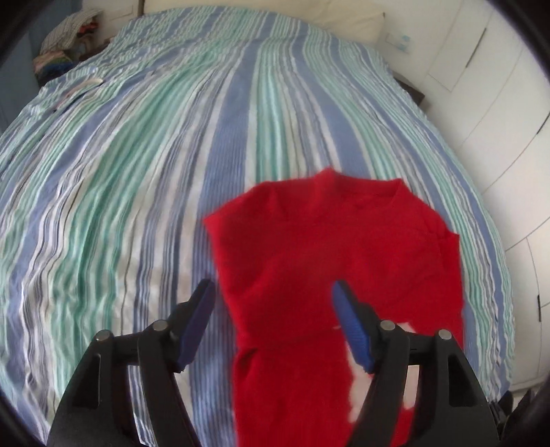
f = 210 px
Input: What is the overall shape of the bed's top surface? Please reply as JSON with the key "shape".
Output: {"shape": "rectangular"}
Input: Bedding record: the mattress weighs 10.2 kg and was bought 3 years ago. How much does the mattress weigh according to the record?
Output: The mattress weighs 10.2 kg.
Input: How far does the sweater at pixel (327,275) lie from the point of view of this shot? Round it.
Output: 0.21 m
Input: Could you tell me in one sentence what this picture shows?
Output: A red garment is spread out, partly folded, on a bed with a striped cover, with black gripper fingers reaching in from the bottom of the view.
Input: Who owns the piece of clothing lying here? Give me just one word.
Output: Unknown
